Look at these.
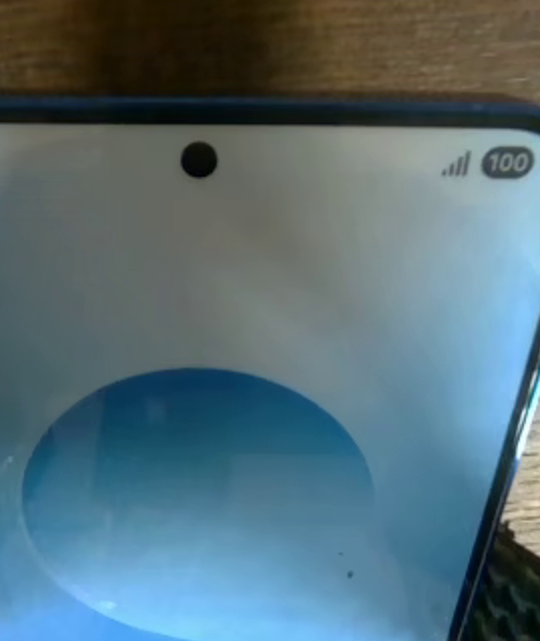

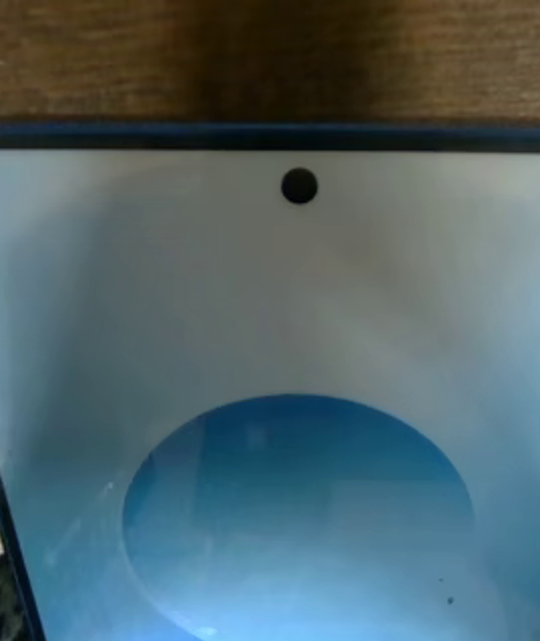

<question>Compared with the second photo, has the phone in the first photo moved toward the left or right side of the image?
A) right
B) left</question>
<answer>B) left</answer>
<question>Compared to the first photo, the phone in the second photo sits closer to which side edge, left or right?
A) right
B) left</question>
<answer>A) right</answer>
